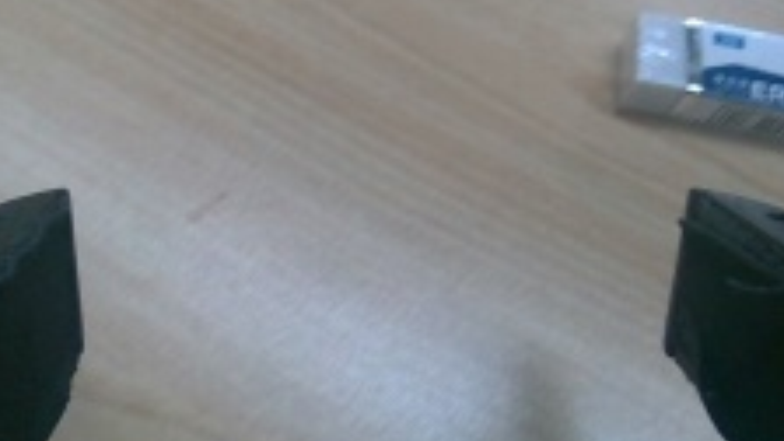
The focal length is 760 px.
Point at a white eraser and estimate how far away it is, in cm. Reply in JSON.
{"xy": [733, 78], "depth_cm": 14.0}
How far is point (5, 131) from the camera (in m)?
0.15
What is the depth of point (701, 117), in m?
0.15
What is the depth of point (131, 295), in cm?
13.3
